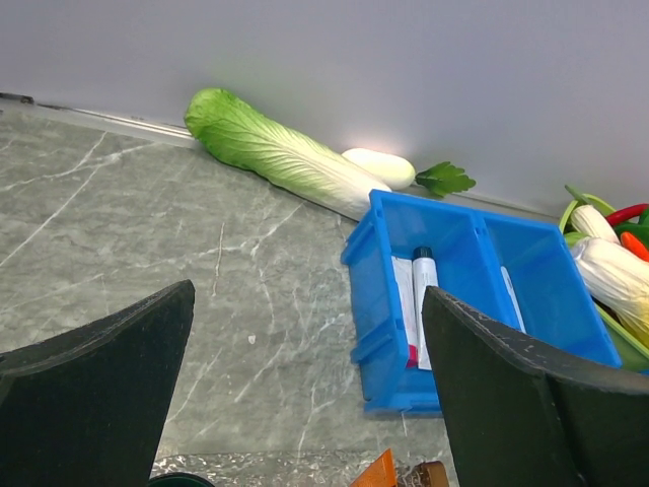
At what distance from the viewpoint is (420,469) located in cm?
36.2

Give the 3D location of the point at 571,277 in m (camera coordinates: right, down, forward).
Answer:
(0.332, 0.042, 0.526)

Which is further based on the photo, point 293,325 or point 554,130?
point 554,130

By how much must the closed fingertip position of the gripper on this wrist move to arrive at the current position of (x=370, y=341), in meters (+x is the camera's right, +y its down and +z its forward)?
(0.057, 0.085, 0.280)

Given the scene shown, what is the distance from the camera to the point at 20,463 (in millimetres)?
68

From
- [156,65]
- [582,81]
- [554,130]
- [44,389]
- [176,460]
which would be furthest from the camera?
[554,130]

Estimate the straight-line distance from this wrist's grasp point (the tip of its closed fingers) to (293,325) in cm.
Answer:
33.2

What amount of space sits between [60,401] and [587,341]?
57.3 cm

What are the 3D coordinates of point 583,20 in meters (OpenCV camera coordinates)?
(0.314, -0.271, 0.473)

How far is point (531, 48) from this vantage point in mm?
501

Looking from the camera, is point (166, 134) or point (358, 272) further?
point (166, 134)

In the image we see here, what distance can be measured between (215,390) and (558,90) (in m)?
0.594

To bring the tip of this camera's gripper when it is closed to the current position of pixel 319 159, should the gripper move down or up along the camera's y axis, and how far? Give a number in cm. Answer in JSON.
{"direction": "up", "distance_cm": 13.3}

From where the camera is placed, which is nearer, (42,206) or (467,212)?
(42,206)

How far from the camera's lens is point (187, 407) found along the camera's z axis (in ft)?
1.267

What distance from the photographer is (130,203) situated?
0.482 meters

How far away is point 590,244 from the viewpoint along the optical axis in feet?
1.761

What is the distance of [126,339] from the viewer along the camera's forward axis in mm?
98

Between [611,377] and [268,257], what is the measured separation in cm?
45.9

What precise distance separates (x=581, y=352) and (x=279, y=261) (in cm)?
40.0

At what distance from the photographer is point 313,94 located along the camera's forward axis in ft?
1.817

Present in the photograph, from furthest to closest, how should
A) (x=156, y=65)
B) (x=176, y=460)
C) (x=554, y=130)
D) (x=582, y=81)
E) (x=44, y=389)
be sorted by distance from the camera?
(x=554, y=130) > (x=582, y=81) > (x=156, y=65) > (x=176, y=460) > (x=44, y=389)

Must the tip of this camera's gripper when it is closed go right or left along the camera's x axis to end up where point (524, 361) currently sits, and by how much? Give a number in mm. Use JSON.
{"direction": "right", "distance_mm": 45}

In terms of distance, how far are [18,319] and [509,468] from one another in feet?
1.456

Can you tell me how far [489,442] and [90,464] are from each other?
88 millimetres

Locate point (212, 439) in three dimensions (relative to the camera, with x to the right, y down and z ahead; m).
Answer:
(-0.106, 0.186, 0.379)

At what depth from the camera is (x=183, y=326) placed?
0.138m
